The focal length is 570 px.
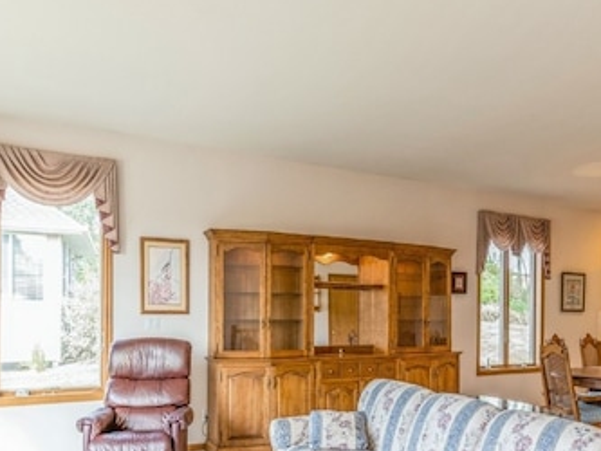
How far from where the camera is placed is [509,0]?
274cm

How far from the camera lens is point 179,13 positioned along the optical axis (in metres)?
3.00

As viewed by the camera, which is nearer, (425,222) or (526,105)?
(526,105)

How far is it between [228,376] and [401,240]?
2492mm

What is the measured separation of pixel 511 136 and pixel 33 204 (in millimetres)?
3855

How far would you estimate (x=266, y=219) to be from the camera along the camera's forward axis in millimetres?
5499

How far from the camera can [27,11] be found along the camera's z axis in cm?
305

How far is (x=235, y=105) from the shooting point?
4.22m

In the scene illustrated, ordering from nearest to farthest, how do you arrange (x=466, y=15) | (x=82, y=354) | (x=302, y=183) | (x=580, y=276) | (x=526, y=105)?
(x=466, y=15) < (x=526, y=105) < (x=82, y=354) < (x=302, y=183) < (x=580, y=276)

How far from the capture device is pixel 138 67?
12.0ft

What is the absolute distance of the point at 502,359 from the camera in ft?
22.2

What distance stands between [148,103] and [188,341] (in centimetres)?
189

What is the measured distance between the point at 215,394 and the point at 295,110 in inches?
92.7

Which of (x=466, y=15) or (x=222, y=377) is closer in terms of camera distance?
(x=466, y=15)

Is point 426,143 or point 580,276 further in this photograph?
point 580,276

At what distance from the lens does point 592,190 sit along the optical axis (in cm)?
639

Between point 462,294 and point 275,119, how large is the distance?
3.25m

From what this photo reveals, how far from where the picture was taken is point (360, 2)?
283 cm

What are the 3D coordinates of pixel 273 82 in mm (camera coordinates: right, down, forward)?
(-159, -878, 3792)

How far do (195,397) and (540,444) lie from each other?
3.36 metres

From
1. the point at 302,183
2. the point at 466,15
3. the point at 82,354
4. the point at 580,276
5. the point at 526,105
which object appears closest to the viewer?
the point at 466,15

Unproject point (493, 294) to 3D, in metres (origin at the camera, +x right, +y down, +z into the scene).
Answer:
(2.37, 0.86, 6.86)

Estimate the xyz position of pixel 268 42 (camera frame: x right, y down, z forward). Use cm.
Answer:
(-16, -96, 326)
